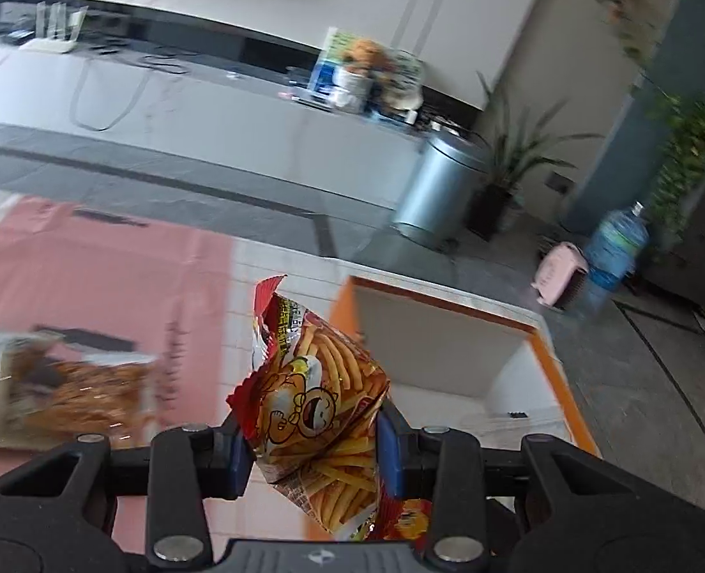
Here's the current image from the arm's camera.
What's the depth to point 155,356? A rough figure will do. Looks like 40 centimetres.
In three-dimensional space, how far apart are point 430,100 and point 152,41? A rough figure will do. Around 116 centimetres.
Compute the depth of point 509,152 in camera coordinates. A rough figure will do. Point 509,152 sits about 203 centimetres away.
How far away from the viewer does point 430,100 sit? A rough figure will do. Its depth is about 190 centimetres.
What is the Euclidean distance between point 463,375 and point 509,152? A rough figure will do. 180 centimetres or so.
